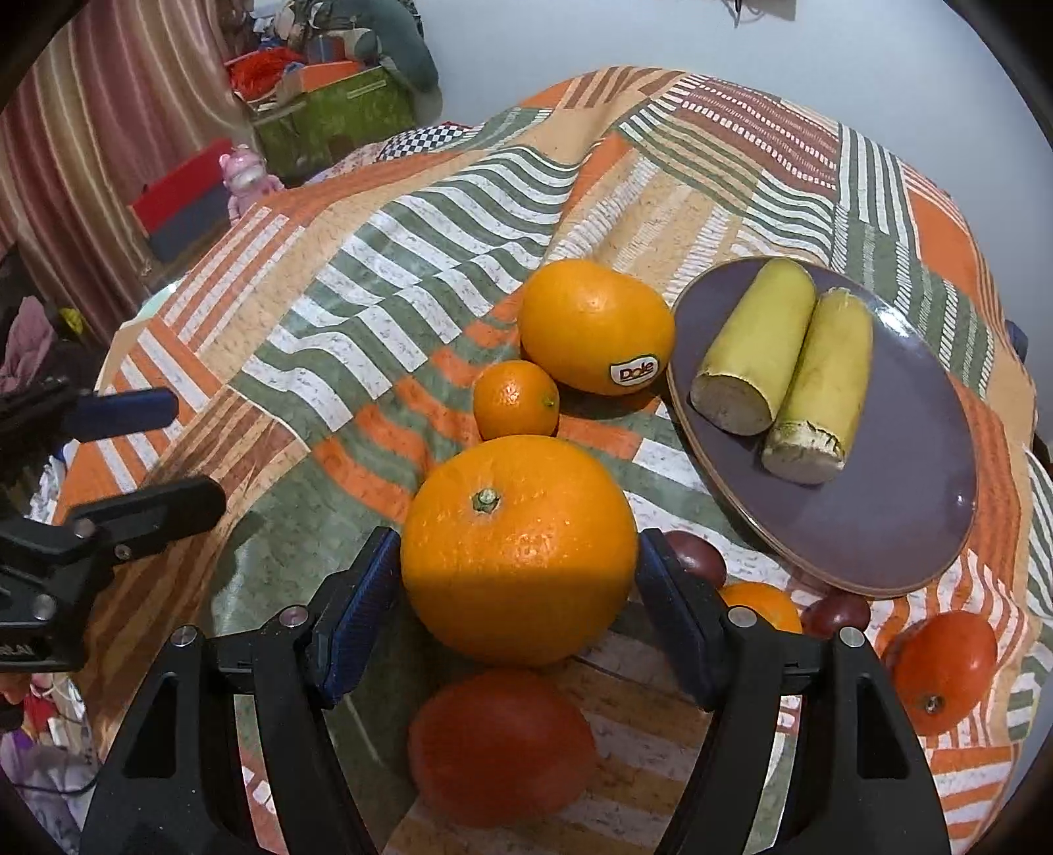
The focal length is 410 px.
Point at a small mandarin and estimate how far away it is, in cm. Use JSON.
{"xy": [515, 410], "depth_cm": 14.1}
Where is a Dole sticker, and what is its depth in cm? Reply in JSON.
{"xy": [634, 371], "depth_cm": 13.8}
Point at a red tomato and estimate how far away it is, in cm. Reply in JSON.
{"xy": [502, 747], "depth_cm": 6.8}
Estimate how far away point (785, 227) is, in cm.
22.9
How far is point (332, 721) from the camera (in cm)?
8.7
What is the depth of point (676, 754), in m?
0.084
